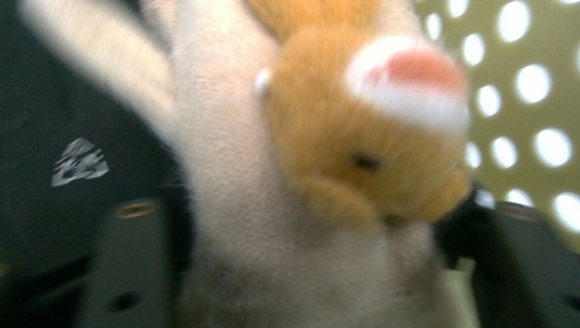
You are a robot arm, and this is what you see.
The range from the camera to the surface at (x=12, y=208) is four inches.
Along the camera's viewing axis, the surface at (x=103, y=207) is four inches out.
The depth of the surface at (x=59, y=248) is three inches.
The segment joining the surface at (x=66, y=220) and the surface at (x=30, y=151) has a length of one inch.
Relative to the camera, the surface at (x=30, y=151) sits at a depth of four inches.
